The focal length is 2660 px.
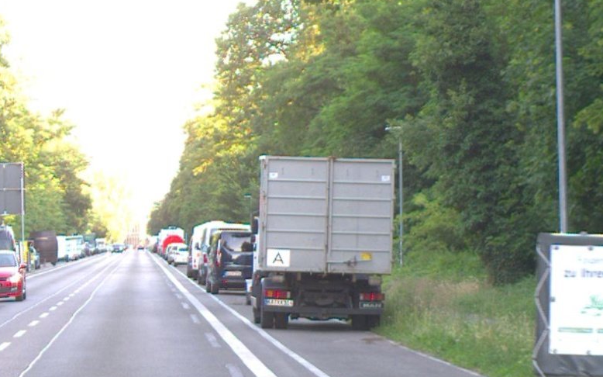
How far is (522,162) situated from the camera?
69.7 metres

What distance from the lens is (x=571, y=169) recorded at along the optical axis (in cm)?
5810

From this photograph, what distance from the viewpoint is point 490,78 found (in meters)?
70.2

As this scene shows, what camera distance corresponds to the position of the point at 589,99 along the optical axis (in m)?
53.3

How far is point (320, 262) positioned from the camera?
1874 inches

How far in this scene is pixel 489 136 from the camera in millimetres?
69838
